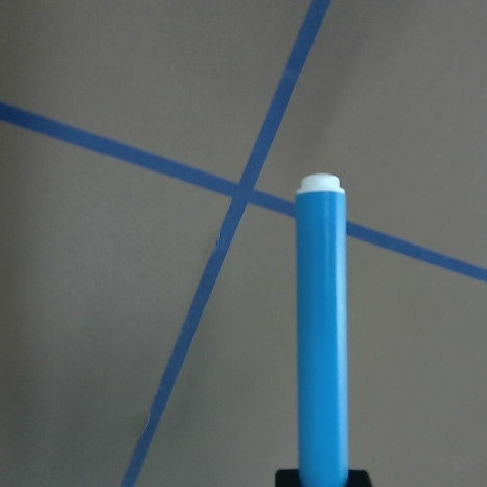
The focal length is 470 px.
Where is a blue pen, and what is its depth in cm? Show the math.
Position in the image: (320, 195)
Edge pixels: (298, 330), (345, 330)
Size in pixels = 345 - 298 = 47 px
Actual size ≈ 1.2 cm
Distance from the camera = focal length × actual size / size in pixels = 470 × 1.2 / 47 = 12.0 cm
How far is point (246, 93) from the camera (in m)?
0.277
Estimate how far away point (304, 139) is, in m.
0.295
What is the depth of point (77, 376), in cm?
32.4
